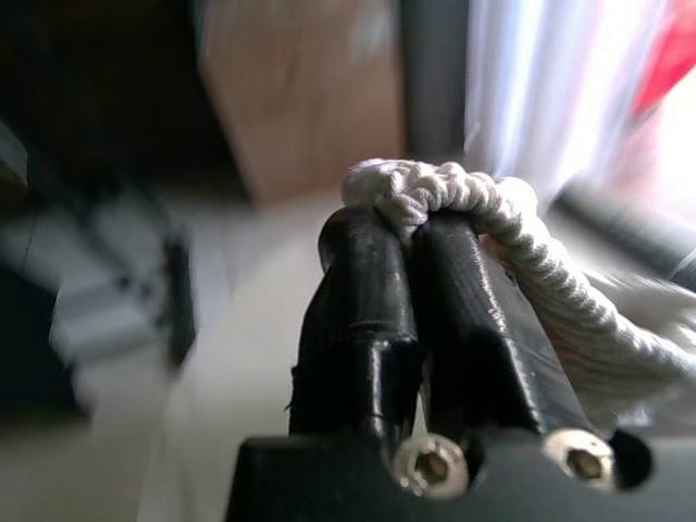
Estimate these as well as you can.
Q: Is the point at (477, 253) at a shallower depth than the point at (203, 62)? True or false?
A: true
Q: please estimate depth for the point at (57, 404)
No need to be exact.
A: 80 cm
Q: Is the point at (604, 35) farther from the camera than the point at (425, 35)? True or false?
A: false
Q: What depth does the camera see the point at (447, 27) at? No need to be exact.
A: 85 cm
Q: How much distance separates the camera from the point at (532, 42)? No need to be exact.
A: 77 cm
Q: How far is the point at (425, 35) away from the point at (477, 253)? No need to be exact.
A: 91 cm
